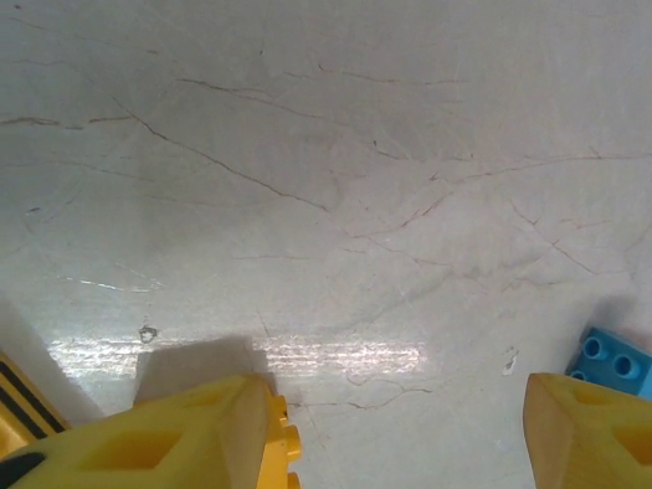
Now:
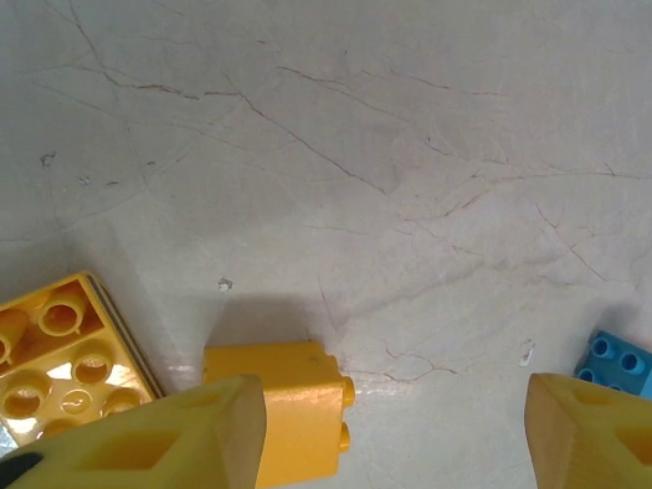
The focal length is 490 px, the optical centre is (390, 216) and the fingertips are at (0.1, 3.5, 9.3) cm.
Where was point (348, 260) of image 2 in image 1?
[291, 288]
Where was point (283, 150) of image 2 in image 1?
[197, 176]
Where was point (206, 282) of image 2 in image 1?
[125, 333]
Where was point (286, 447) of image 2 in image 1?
out of view
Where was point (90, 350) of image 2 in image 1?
out of view
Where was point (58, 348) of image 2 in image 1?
out of view
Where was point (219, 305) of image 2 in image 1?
[144, 357]
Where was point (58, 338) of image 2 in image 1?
out of view
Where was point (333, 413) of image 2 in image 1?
[278, 466]
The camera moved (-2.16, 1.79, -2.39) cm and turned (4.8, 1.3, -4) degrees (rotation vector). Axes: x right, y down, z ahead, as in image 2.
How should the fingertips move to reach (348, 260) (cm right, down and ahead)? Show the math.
In image 1: (291, 288)
Lens distortion: small
Corrected for the turn = (291, 288) rotated by (-4.8, -1.3, 4) degrees = (271, 323)
Shift in x = 271 − 348 = -77 px
Pixels from centre = 271 − 390 = -119 px
Depth = (focal length × move right − pixels from centre × move ahead) ÷ shift = (490 × (-2.16) − (-119) × (-2.39)) ÷ (-77) = (-1058.4 − 284.41) ÷ (-77) = -1342.81 ÷ (-77) = 17.4 cm
Right of the camera = (x − centre x) × depth ÷ focal length = (348 − 390) × 17.4 ÷ 490 = -1.5 cm
Down from the camera = (y − centre y) × depth ÷ focal length = (260 − 216) × 17.4 ÷ 490 = 1.6 cm
From the fingertips = (right, down, depth) − fingertips = (-1.5, 1.6, 17.4) − (0.1, 3.5, 9.3) = (-1.6, -1.9, 8.1) cm
Is that point where the fingertips would close? no
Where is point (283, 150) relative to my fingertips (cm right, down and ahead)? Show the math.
In image 1: (197, 176)
Lens distortion: small
Corrected for the turn = (197, 176) rotated by (-4.8, -1.3, 4) degrees = (187, 203)
Shift in x = 187 − 283 = -96 px
Pixels from centre = 187 − 390 = -203 px
Depth = (focal length × move right − pixels from centre × move ahead) ÷ shift = (490 × (-2.16) − (-203) × (-2.39)) ÷ (-96) = (-1058.4 − 485.17) ÷ (-96) = -1543.57 ÷ (-96) = 16.1 cm
Right of the camera = (x − centre x) × depth ÷ focal length = (283 − 390) × 16.1 ÷ 490 = -3.5 cm
Down from the camera = (y − centre y) × depth ÷ focal length = (150 − 216) × 16.1 ÷ 490 = -2.2 cm
From the fingertips = (right, down, depth) − fingertips = (-3.5, -2.2, 16.1) − (0.1, 3.5, 9.3) = (-3.6, -5.7, 6.8) cm
Is that point where the fingertips would close? no
